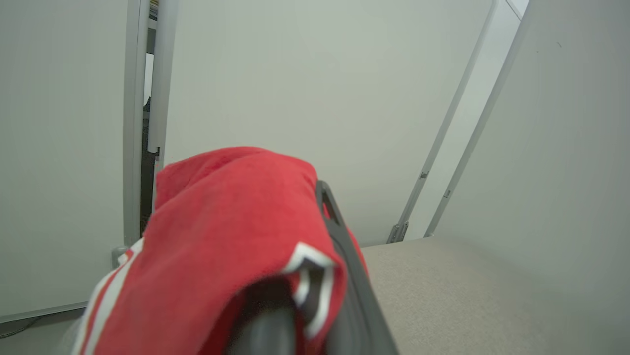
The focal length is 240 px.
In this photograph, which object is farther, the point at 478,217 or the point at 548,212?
the point at 478,217

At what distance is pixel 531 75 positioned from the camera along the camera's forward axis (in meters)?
0.778

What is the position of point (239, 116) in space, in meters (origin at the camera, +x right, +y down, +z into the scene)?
(-0.181, -0.144, 0.589)

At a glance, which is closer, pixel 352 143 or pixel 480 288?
pixel 480 288

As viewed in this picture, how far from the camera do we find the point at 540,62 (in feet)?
2.481

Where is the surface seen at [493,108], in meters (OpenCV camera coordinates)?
(0.679, -0.250, 0.885)

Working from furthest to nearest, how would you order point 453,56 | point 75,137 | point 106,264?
1. point 453,56
2. point 106,264
3. point 75,137

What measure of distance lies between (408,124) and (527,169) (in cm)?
42.0

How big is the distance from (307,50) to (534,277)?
0.955 meters

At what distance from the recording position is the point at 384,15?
65.9 centimetres

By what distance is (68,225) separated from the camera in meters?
0.496

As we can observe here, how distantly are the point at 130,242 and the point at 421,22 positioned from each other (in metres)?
1.026

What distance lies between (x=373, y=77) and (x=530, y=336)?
0.742 m

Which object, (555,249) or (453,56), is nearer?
(555,249)

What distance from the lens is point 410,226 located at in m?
1.243

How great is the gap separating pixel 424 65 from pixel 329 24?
410 millimetres

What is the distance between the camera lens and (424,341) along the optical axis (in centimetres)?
39.8

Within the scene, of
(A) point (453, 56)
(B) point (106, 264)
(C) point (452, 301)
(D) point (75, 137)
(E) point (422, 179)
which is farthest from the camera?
(E) point (422, 179)

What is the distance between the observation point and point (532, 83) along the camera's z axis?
0.778 metres

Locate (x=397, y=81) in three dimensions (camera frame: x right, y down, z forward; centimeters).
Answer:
(27.8, -30.9, 79.2)

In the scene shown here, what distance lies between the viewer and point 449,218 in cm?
105.5

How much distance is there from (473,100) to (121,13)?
1.116m

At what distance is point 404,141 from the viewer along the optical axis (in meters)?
0.950
